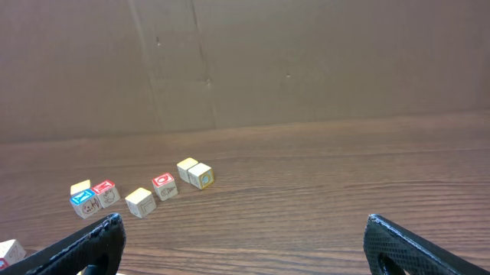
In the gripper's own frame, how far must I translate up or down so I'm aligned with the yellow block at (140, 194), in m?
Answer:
Down: 0.170 metres.
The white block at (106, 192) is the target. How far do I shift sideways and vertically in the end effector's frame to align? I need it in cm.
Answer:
Left: 22.9 centimetres, down: 18.3 centimetres.
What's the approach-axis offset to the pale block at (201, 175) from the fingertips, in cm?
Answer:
27.9 centimetres.
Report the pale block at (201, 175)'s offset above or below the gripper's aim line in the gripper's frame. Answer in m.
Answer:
Down: 0.161 metres.
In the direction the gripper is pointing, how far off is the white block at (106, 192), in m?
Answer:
0.261 metres.
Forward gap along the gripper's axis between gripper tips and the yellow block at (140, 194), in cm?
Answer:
23.9 centimetres.
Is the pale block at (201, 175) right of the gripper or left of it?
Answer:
Left.
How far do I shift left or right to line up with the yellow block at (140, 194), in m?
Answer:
Left: 0.160 metres.
